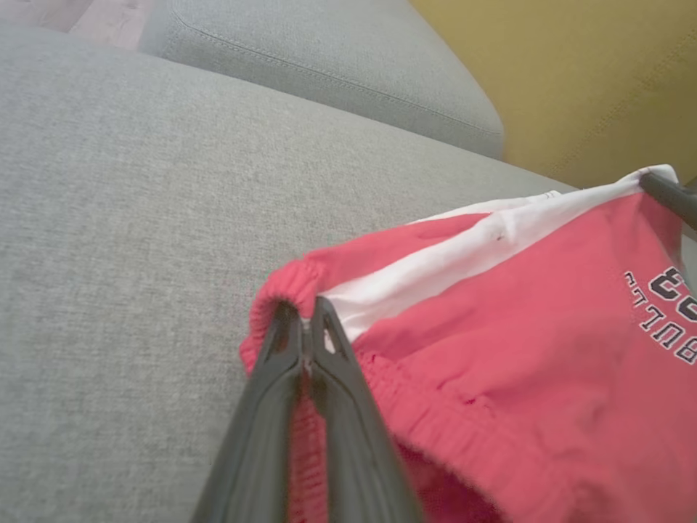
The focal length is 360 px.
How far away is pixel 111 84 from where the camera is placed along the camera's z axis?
0.632ft

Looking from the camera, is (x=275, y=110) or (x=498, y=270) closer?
(x=498, y=270)

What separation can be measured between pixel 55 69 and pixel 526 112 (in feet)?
2.22

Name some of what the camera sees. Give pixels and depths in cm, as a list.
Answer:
- yellow backrest (601, 79): 54.9 cm

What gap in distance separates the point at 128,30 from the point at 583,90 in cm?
115.1

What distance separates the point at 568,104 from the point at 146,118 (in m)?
0.62

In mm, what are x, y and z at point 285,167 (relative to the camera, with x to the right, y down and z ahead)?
(-36, -54, 202)

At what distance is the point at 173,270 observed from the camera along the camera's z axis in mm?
129

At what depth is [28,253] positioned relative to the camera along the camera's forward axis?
0.356 feet

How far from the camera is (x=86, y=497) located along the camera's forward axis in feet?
0.26

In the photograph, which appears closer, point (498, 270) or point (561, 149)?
point (498, 270)

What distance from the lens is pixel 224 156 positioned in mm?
187

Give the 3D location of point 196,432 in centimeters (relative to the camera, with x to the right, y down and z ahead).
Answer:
(-4.5, 5.1, 9.9)

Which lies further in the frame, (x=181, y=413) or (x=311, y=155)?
(x=311, y=155)

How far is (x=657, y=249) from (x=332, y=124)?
0.762 feet

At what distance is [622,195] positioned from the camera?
10.32 inches

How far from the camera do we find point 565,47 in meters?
0.60

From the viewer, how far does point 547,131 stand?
2.017 ft
